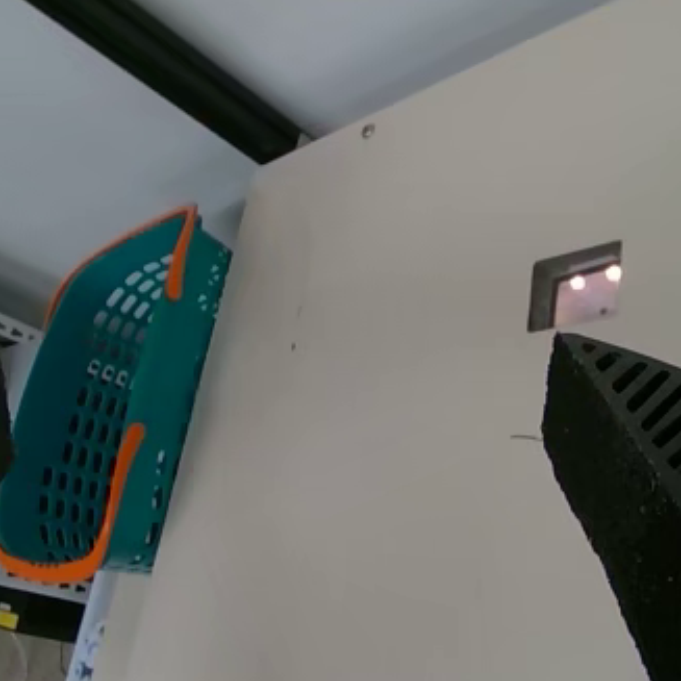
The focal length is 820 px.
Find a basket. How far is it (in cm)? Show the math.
Position in the image: (80, 507)
Endpoints: (57, 584), (153, 221)
Apparent span = √((153 − 57)² + (584 − 221)²) = 375 px
Physical span ≈ 38.6 cm
Depth = focal length × physical span / apparent span = 820 × 38.6 / 375 = 84.4 cm
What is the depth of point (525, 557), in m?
0.460
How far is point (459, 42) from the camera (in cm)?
69.3
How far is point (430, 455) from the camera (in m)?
0.537
